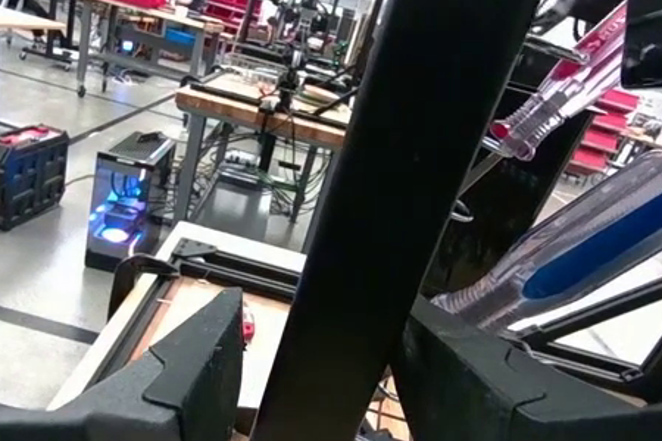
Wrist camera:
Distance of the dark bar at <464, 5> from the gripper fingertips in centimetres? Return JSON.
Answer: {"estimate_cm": 6.8}
